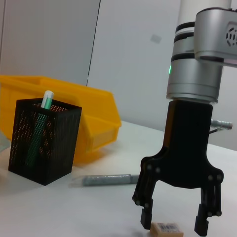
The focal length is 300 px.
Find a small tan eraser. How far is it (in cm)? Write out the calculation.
Position in the image: (166, 229)
Edge pixels: (150, 229), (180, 229)
Apparent size = 180 - 150 = 30 px
Physical size ≈ 3.3 cm
Distance = focal length * physical size / apparent size = 300 * 3.3 / 30 = 33.0 cm
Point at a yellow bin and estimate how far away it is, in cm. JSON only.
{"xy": [89, 108], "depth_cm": 63.2}
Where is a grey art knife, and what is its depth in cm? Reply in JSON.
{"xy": [106, 181], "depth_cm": 46.0}
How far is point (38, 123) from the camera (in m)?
0.409
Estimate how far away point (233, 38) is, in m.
0.288
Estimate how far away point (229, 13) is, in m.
0.284
